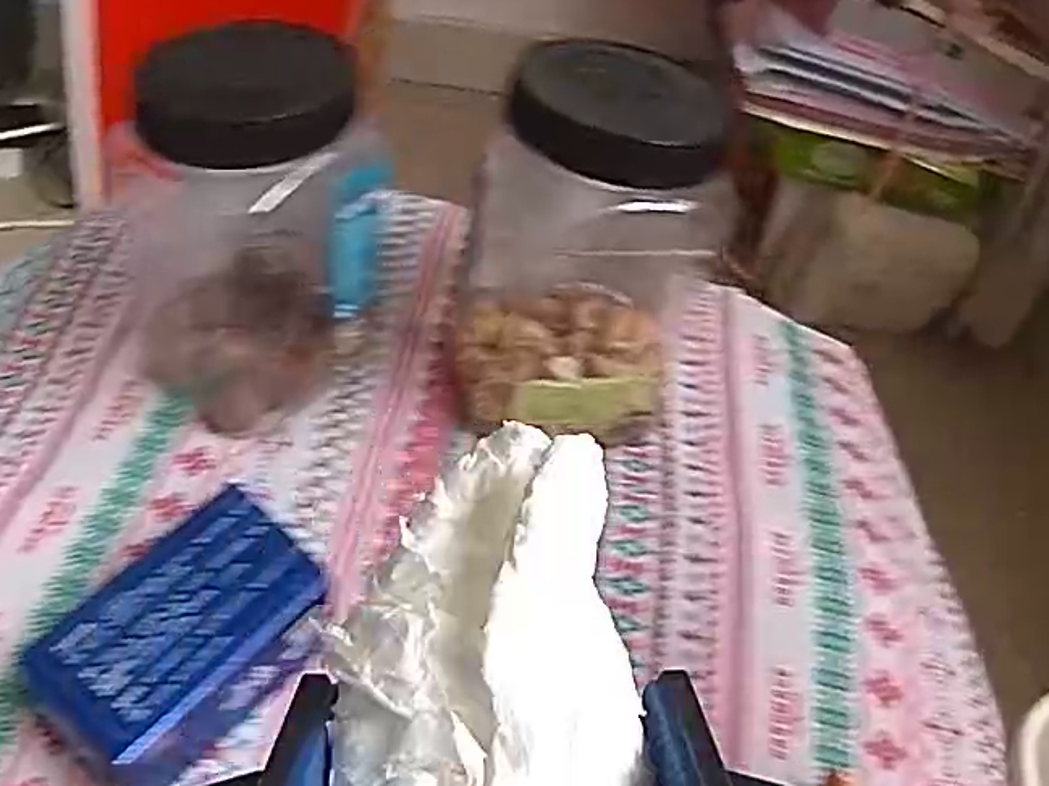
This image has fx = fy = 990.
From the viewpoint of someone looking back toward the camera, is the blue carton at 188,634 on their right or left? -> Right.
Pulling the blue carton at 188,634 to centre it in the picture: is the leading edge its left or right side? -> Right.
